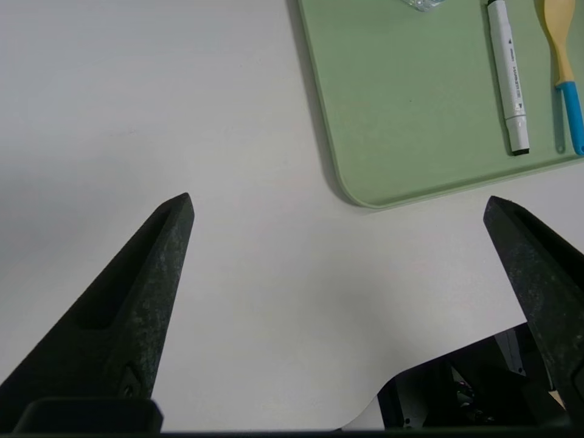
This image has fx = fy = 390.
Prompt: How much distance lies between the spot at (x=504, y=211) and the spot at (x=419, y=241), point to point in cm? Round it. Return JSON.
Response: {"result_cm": 24}

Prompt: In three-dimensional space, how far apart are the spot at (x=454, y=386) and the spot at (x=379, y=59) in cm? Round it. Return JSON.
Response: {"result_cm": 37}

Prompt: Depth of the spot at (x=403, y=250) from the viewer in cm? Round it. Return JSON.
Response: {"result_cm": 34}

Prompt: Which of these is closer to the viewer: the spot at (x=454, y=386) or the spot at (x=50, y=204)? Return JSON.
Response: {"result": "spot at (x=50, y=204)"}

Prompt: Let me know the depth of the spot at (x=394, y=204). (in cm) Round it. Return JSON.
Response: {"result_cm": 32}

